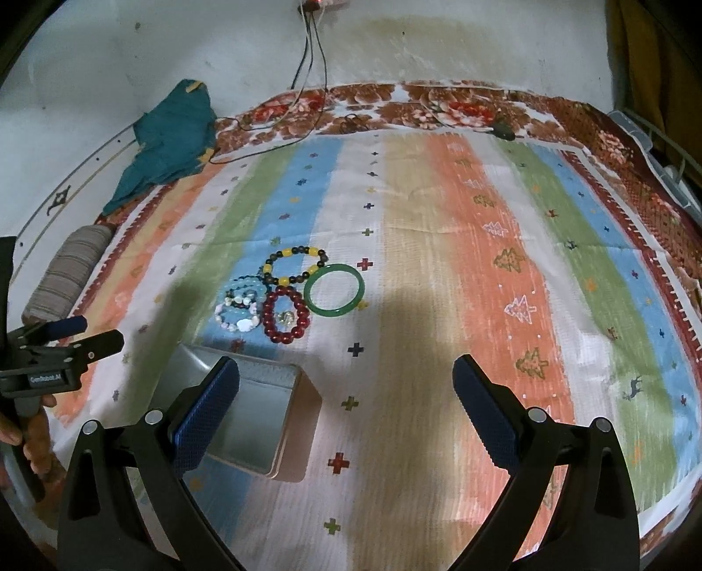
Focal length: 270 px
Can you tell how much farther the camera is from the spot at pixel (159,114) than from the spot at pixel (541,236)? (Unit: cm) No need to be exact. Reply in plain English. Depth difference is 43 cm.
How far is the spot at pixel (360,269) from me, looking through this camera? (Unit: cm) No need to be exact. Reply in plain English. Maybe 33 cm.
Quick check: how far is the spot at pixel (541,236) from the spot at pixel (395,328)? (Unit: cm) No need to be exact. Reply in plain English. roughly 27 cm
